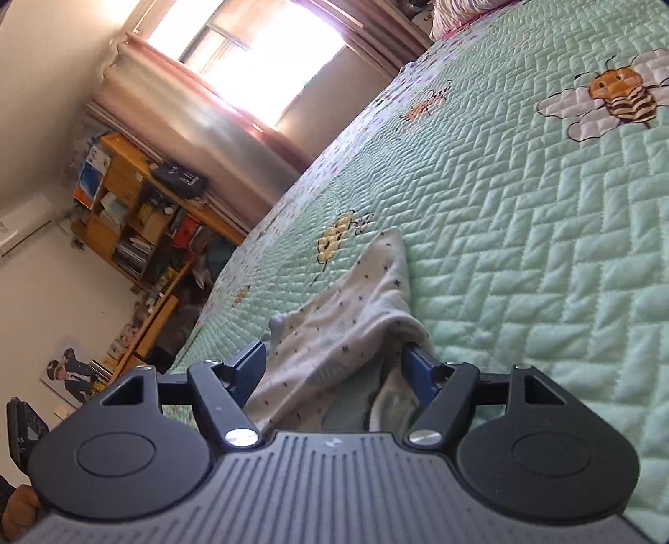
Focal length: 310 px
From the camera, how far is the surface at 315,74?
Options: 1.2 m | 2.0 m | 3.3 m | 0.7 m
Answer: 2.0 m
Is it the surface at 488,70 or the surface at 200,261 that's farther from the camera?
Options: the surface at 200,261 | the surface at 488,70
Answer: the surface at 200,261
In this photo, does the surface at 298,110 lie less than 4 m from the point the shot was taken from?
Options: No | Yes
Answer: Yes
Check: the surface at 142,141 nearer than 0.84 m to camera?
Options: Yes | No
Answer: No
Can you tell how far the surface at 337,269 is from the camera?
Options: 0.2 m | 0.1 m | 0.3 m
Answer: 0.3 m
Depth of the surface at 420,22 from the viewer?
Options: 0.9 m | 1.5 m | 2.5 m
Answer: 1.5 m
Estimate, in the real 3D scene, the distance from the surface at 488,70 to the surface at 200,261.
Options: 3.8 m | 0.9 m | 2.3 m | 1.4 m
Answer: 2.3 m
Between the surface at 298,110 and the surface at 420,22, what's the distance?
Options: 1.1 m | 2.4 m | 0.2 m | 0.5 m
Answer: 1.1 m
